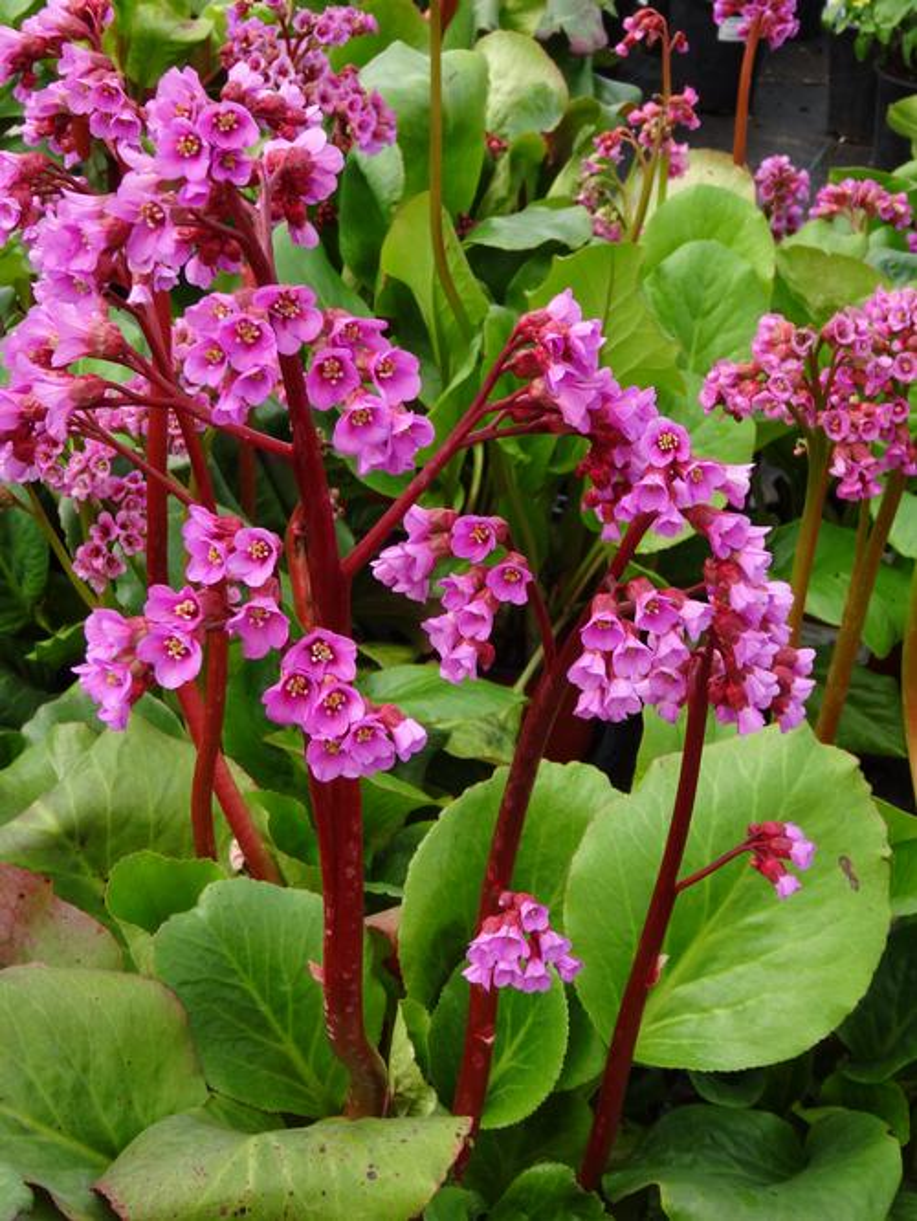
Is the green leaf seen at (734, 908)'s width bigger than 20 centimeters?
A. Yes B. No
B
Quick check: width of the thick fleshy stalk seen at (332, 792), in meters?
0.014 meters.
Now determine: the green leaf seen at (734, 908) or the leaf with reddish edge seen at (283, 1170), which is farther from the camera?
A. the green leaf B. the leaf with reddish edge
A
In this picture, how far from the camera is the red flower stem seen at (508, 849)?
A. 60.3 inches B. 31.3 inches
B
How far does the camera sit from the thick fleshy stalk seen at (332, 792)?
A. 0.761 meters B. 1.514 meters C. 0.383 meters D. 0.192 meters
A
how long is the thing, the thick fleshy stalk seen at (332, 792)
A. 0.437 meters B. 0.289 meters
B
